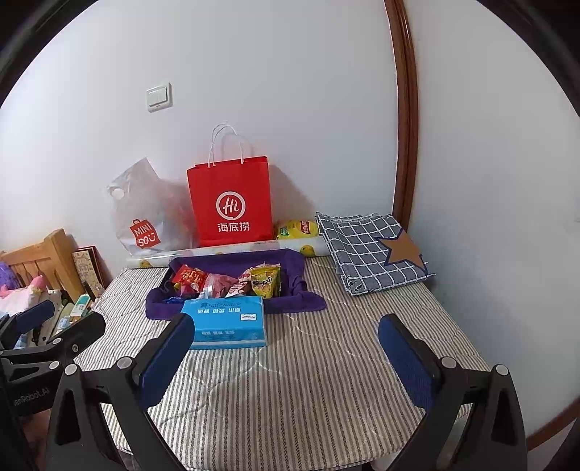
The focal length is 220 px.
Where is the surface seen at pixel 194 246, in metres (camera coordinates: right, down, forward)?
(-0.298, -0.015, 0.680)

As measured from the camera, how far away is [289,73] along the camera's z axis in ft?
1.69

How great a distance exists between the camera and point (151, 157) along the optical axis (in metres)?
0.60

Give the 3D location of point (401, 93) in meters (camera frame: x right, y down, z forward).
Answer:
(0.382, -0.528, 0.530)

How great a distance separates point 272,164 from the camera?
66.2 cm

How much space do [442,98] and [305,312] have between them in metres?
0.69

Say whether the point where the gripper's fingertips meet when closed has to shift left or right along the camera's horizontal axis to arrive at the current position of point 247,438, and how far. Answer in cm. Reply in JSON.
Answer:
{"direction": "left", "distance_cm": 5.5}

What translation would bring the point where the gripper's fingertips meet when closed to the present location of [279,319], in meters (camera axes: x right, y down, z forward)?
(-0.016, 0.101, 0.307)

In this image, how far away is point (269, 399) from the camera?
27.9 cm

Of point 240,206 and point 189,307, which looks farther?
point 240,206

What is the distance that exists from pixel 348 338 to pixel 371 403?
0.14 meters

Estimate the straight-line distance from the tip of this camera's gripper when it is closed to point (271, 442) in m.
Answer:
0.24

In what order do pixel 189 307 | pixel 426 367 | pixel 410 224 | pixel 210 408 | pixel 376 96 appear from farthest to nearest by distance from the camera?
pixel 410 224
pixel 376 96
pixel 189 307
pixel 210 408
pixel 426 367

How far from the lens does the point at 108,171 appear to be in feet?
1.92

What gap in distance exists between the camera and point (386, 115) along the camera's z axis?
59.3 cm

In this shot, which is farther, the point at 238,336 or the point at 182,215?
the point at 182,215

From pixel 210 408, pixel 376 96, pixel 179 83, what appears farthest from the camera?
pixel 376 96

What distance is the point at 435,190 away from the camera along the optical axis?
54.9 centimetres

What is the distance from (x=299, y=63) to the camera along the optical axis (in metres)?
0.50

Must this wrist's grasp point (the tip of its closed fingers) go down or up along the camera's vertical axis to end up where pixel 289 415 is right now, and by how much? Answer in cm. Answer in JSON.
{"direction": "down", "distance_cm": 19.7}

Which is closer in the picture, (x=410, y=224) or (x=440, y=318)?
(x=440, y=318)

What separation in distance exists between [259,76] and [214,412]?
0.80m

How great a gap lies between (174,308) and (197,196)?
12.74 inches

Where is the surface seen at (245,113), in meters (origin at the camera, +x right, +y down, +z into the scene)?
(-0.124, -0.416, 0.571)

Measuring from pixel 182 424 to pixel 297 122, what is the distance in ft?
2.53

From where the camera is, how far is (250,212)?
2.029ft

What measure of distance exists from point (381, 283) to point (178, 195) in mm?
671
